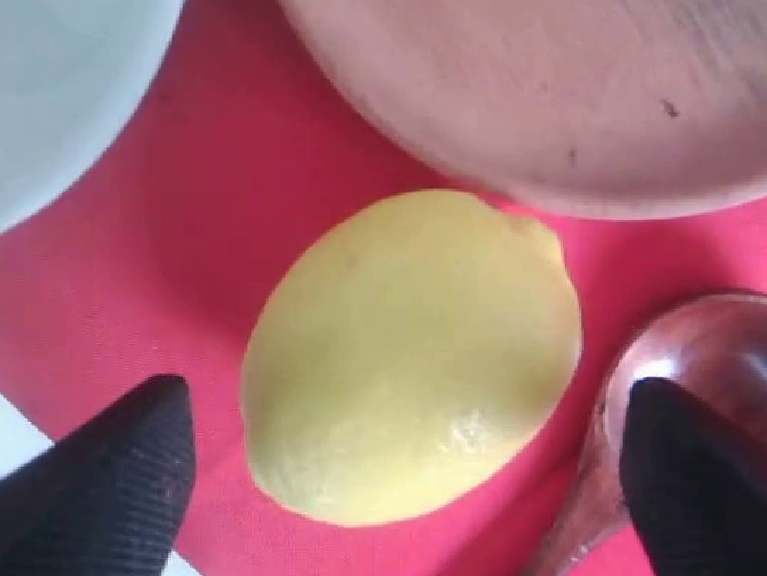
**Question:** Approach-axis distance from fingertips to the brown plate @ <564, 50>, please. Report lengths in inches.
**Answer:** about 1.8 inches

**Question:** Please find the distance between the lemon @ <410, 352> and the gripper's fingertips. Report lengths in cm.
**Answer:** about 1.4 centimeters

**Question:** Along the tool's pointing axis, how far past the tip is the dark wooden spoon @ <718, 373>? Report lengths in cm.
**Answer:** about 2.6 centimeters

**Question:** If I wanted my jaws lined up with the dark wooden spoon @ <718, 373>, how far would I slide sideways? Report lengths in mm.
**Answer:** 64 millimeters to the right

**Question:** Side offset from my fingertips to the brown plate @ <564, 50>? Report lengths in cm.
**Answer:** 3.1 centimeters to the right

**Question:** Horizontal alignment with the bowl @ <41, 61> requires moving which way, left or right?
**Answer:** left

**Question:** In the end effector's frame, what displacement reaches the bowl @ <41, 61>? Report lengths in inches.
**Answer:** 3.1 inches to the left, 2.2 inches up, 2.0 inches forward

